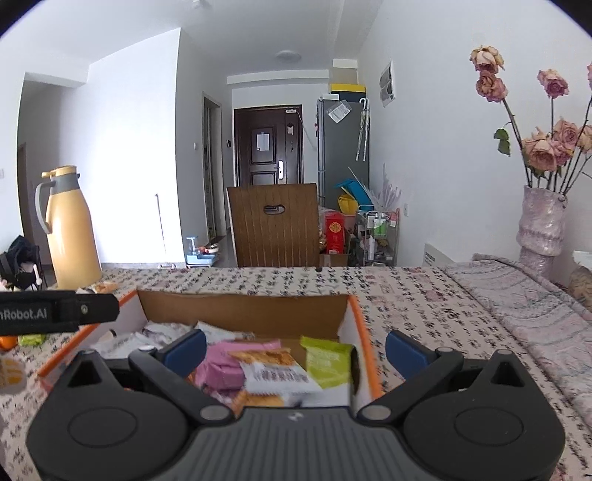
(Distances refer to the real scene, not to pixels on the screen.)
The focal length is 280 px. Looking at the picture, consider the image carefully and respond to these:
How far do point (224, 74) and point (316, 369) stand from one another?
184.95 inches

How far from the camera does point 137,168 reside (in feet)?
7.765

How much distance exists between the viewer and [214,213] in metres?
3.763

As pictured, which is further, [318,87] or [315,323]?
[318,87]

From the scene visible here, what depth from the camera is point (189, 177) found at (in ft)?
9.133

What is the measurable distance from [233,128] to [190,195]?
2.100m

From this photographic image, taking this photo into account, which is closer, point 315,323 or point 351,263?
point 315,323

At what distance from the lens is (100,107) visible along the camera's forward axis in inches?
82.23

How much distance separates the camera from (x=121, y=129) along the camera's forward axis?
2.206 meters

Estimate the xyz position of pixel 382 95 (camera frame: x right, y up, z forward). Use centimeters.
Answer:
(72.9, 147.6, 195.2)

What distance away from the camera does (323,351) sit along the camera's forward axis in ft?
0.889

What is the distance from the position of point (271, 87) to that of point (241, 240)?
4.018 metres

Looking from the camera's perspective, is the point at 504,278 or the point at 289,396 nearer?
the point at 289,396

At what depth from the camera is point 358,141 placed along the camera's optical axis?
8.875 feet

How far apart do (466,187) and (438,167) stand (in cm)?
29.2

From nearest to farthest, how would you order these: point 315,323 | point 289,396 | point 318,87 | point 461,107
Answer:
point 289,396, point 315,323, point 461,107, point 318,87

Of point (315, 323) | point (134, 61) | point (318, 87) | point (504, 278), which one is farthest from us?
point (318, 87)

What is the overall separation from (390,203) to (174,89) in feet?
7.652

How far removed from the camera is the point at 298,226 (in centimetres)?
117.1

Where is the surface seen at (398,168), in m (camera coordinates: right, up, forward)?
(0.750, 0.734, 1.848)

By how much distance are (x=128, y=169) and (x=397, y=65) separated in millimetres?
2686

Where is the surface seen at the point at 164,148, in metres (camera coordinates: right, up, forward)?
(-1.315, 1.177, 2.320)

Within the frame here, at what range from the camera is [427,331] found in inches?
14.77
